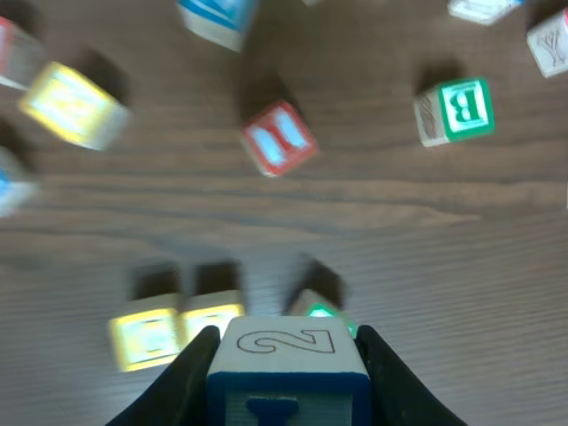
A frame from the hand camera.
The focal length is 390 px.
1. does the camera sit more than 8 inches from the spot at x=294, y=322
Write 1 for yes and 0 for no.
0
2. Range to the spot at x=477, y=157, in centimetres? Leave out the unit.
24.8
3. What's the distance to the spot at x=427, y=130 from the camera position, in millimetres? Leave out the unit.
231
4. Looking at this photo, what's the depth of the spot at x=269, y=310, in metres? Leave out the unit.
0.239
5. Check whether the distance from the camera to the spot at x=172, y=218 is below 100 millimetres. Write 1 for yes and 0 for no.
0
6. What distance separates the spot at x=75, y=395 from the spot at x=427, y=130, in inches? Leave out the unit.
10.5
